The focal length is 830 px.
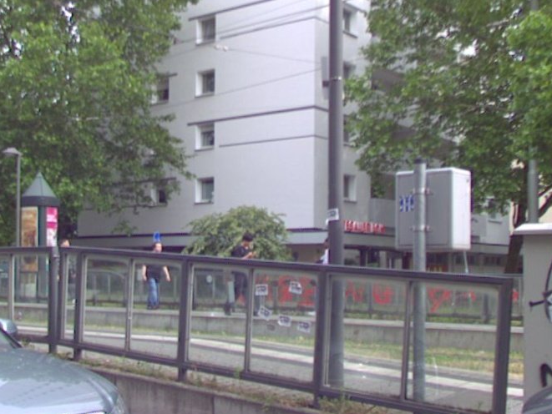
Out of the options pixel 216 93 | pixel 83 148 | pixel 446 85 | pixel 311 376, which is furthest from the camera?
pixel 216 93

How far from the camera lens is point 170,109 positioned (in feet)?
148

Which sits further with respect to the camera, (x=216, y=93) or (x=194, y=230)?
(x=216, y=93)

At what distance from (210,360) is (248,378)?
1303 millimetres

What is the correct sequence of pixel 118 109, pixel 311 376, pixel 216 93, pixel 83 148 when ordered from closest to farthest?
pixel 311 376
pixel 83 148
pixel 118 109
pixel 216 93

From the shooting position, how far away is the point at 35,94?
115ft

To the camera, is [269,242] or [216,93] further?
[216,93]

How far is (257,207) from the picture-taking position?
41.6m

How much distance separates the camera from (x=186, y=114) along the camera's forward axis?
1755 inches

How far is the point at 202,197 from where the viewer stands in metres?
44.3

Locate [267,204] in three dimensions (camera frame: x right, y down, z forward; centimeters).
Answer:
(-48, -10, 4134)

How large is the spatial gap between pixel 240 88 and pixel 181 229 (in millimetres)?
7842

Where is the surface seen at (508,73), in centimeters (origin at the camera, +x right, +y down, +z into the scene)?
(872, -492, 3339)

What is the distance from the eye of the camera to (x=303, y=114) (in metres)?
40.5

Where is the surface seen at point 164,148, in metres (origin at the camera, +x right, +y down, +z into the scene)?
(-5.35, -2.74, 40.00)

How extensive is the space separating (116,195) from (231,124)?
8833mm

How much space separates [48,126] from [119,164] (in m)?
3.80

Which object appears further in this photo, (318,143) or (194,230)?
(318,143)

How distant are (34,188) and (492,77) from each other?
1871 centimetres

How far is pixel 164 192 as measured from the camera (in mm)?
40755

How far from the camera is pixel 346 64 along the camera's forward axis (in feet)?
19.3

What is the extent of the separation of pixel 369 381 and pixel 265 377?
100 cm

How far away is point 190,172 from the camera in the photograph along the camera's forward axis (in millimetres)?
44198
